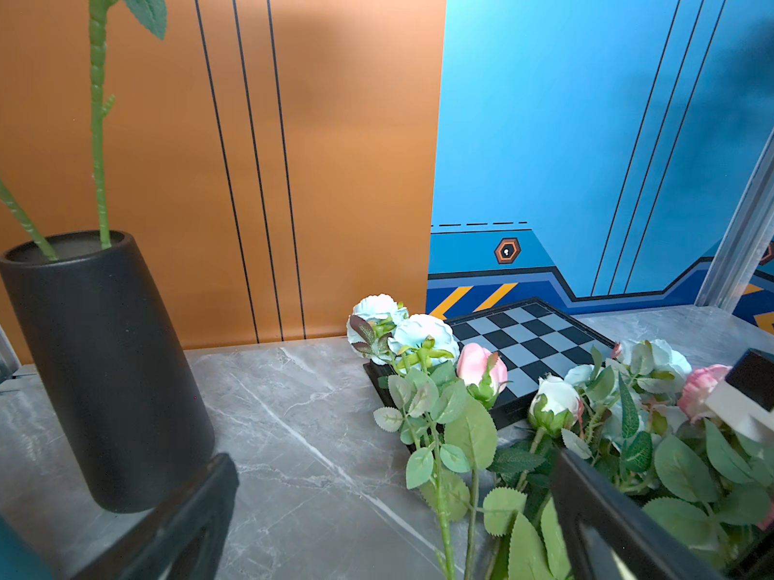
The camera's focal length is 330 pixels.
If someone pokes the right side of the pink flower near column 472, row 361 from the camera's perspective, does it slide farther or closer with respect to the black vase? closer
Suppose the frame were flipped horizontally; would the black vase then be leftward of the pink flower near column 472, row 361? no
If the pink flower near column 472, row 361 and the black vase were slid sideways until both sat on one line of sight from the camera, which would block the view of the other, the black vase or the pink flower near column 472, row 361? the black vase
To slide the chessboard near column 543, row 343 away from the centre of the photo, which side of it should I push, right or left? left
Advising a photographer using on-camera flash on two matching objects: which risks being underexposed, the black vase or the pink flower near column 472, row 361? the pink flower
